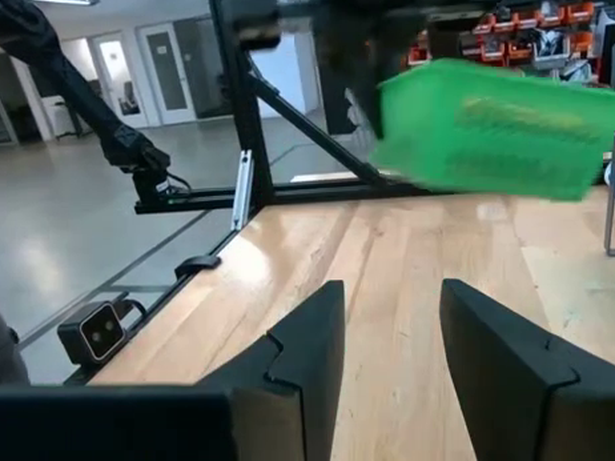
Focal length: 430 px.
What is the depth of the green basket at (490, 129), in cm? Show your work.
Real span ≈ 5.6 cm
Edge pixels: (487, 191), (511, 75)
Span in pixels = √((511 - 487)² + (191 - 75)²) = 118 px
Depth = focal length · real span / span in pixels = 430 · 5.6 / 118 = 20.4 cm
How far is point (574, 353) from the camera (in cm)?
6.7
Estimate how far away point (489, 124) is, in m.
0.20
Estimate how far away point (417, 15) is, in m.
0.28
